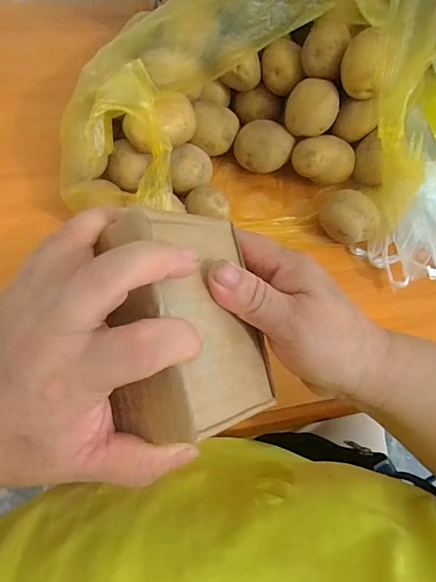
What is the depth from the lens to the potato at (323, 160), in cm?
45.6
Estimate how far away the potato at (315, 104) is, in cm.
43.8
